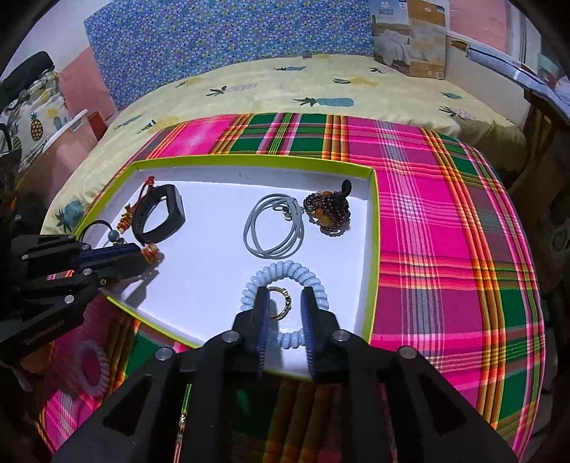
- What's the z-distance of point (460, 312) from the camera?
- around 11.2 cm
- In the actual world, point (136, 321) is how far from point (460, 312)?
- around 24.3 cm
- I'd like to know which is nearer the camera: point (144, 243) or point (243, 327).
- point (243, 327)
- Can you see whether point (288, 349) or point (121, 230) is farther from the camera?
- point (121, 230)
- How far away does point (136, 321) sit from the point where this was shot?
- around 13.5 cm
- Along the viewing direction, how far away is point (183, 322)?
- around 13.2 cm
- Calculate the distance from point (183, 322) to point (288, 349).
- around 7.3 cm
